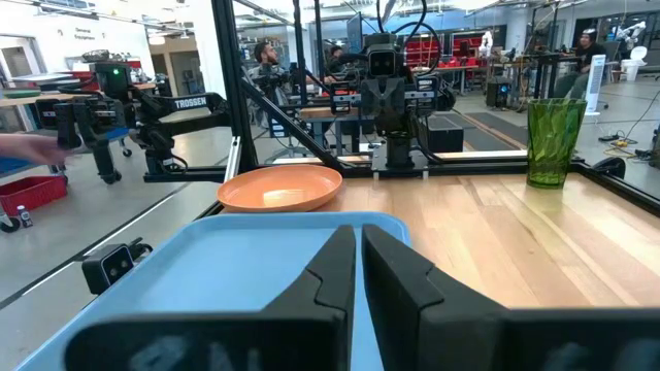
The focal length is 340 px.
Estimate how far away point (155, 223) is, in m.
2.779
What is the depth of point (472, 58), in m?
4.611
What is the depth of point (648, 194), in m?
0.535
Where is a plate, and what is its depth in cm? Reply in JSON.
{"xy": [283, 189], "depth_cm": 73.5}
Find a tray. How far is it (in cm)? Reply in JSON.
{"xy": [196, 277], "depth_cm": 43.4}
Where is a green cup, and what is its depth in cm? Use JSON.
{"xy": [555, 114], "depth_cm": 58.9}
